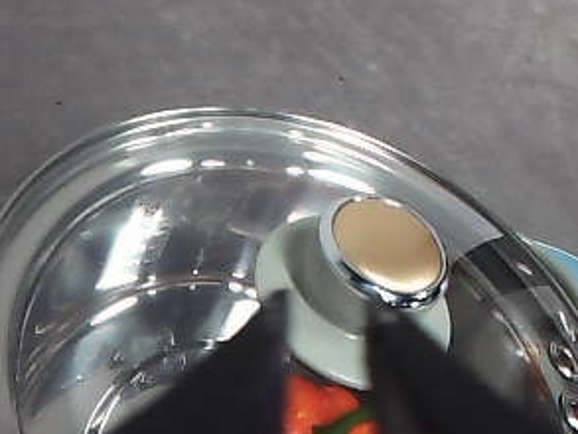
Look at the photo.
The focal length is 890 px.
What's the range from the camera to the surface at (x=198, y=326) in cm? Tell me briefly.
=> Its depth is about 39.5 cm.
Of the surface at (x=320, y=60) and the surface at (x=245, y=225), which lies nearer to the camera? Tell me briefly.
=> Closer: the surface at (x=245, y=225)
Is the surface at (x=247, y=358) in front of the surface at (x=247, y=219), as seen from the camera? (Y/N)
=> Y
